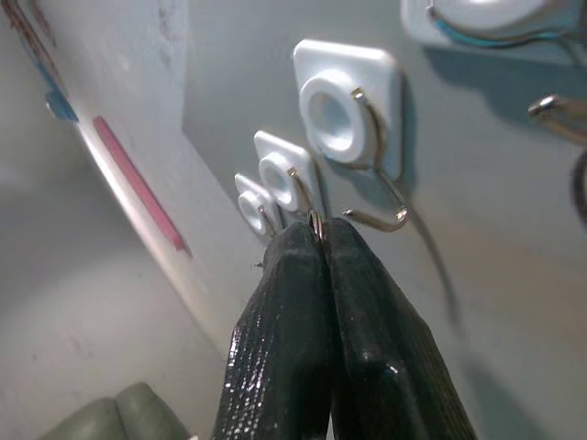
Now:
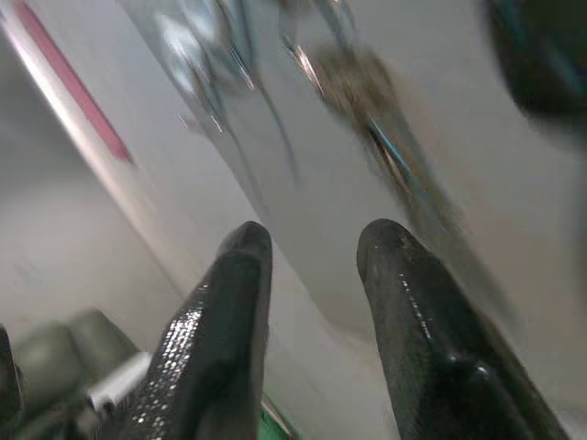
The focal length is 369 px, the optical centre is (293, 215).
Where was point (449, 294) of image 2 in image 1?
on the gripper
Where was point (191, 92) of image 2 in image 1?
[260, 230]
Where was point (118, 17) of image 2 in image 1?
[190, 153]
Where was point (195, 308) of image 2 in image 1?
on the gripper
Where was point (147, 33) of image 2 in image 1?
[218, 173]
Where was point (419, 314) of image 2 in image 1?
on the gripper
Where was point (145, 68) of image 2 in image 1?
[212, 193]
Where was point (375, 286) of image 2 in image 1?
on the gripper
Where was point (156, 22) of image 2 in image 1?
[229, 169]
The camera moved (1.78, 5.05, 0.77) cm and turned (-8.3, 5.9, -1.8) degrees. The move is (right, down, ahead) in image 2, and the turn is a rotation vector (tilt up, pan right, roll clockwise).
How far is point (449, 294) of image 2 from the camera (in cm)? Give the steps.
Same point in image 1: it moves with the camera, so can't triangulate
Estimated depth ≈ 6.6 cm
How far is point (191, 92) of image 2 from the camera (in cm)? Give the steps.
Same point in image 1: (260, 230)
Lens distortion: small
Without the rotation = (260, 230) rotated by (8.3, -5.9, 1.8) degrees = (221, 175)
Disparity in y = 175 - 92 = 83 px
Pixels from centre = 175 - 215 = -40 px
Depth = (focal length · move down - pixels from centre · move ahead) / disparity = (369 · 5.05 - (-40) · 0.77) / 83 = (1863.45 - (-30.8)) / 83 = 1894.25 / 83 = 22.8 cm
